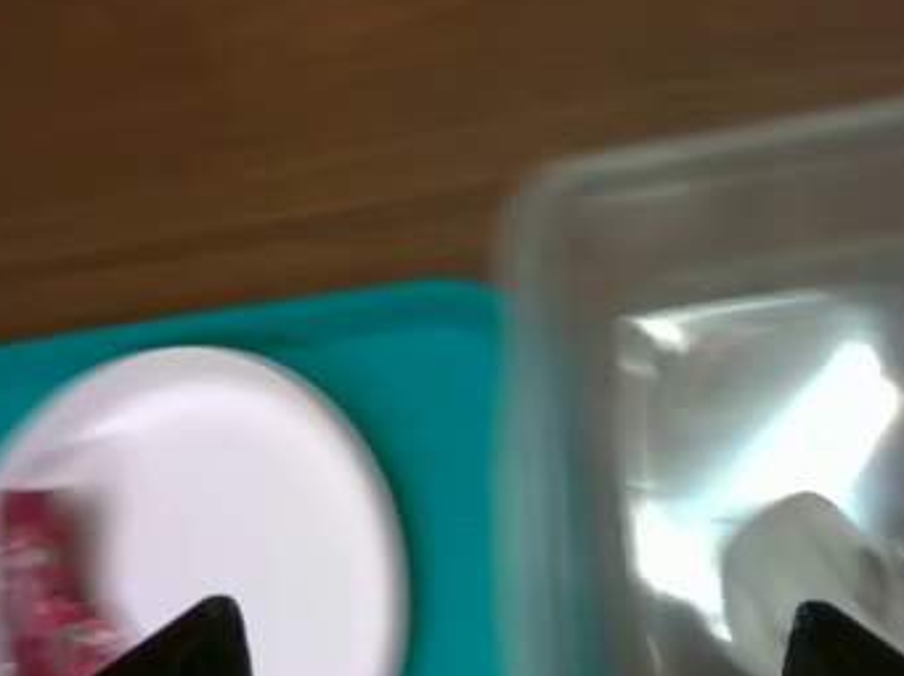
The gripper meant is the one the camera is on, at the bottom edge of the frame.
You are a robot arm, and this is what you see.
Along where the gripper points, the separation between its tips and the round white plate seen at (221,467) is 8 in.
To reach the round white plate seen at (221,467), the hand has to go left.
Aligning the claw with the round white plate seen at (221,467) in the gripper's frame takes 4 in left and 4 in down.
